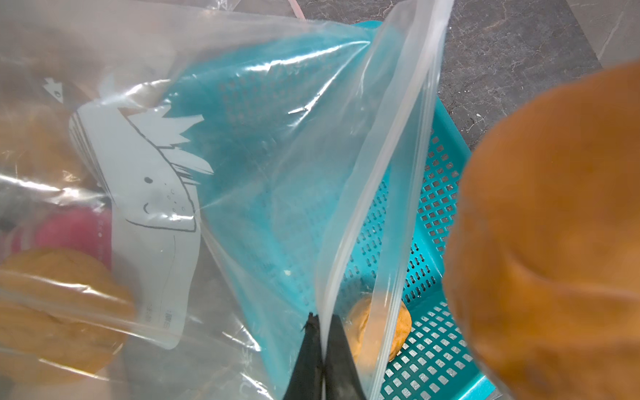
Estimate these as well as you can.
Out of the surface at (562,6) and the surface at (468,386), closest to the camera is the surface at (468,386).
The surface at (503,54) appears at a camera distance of forty-seven centimetres.
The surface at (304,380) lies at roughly seven centimetres from the camera.
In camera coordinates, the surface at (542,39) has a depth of fifty centimetres.
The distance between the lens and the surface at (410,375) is twenty-four centimetres.
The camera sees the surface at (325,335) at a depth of eight centimetres.
